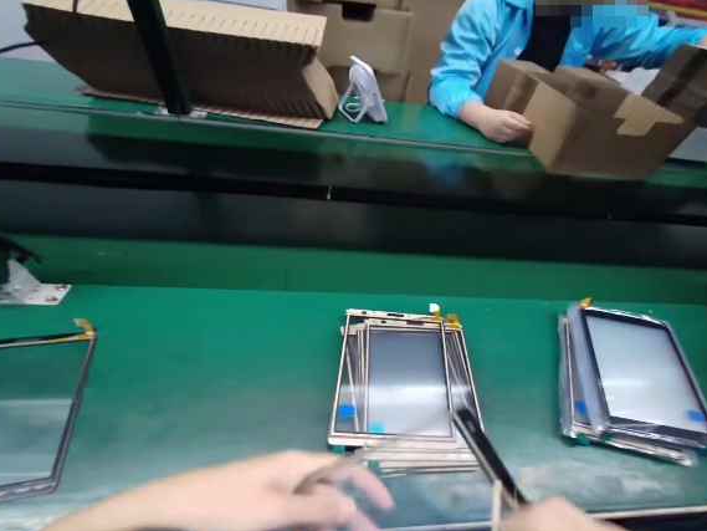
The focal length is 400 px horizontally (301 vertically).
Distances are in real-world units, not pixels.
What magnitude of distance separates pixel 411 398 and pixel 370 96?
37.04 inches

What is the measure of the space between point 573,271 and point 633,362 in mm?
306

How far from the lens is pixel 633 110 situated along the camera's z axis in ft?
3.003

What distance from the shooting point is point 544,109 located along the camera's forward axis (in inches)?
38.17

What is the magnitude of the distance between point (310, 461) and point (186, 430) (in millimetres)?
189

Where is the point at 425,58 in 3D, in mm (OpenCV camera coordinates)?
(218, -780, 1226)

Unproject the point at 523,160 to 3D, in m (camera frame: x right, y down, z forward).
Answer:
(0.463, -0.370, 1.078)

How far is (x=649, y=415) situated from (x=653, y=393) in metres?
0.037

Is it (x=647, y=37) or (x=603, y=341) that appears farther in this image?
(x=647, y=37)

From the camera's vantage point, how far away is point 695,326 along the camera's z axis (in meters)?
0.543

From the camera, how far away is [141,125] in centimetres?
99.6

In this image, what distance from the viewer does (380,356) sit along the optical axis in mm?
429

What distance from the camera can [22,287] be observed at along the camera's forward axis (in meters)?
0.478

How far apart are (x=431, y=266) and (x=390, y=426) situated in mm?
370

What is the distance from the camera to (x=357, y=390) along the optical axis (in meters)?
0.392

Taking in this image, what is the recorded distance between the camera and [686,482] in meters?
0.334

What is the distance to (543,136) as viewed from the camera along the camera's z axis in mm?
975

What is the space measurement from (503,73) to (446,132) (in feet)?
0.832

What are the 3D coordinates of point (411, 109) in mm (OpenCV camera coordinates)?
(191, -631, 1303)
